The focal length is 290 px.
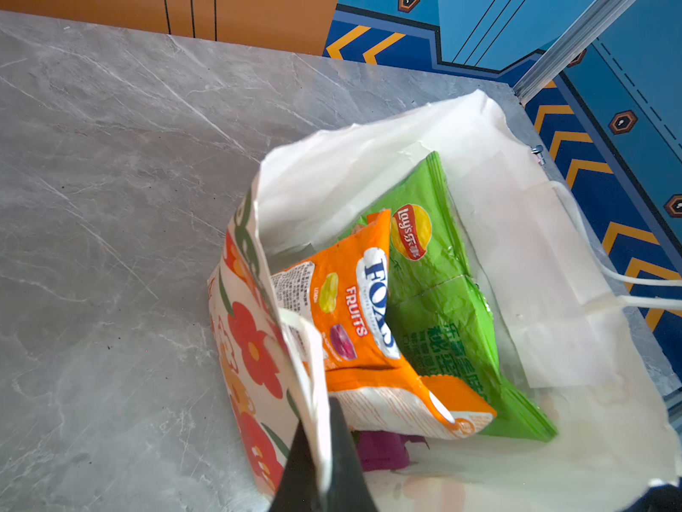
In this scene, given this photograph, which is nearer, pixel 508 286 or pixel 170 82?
pixel 508 286

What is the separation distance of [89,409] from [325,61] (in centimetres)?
60.7

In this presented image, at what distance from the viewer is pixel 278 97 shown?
0.474 m

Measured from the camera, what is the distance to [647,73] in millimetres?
619

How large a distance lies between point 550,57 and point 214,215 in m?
0.882

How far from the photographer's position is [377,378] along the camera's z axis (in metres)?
0.123

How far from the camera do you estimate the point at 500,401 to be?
16.8cm

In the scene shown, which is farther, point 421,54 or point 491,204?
point 421,54

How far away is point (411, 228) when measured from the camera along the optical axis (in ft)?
0.662

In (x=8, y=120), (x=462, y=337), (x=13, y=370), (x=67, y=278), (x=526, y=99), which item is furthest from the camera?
(x=526, y=99)

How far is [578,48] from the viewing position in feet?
2.306

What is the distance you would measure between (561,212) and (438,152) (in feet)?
0.250

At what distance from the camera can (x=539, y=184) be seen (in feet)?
0.546

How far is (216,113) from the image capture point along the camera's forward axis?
0.418 meters

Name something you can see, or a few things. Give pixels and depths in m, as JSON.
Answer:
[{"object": "green packet", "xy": [433, 284], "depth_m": 0.195}, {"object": "orange packet", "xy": [365, 319], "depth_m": 0.117}]

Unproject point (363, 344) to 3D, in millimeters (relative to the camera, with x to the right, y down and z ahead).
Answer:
(9, 34, 120)

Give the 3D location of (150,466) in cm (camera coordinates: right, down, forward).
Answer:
(-17.6, 18.1, 25.6)

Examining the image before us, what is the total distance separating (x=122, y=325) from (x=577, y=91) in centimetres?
100.8
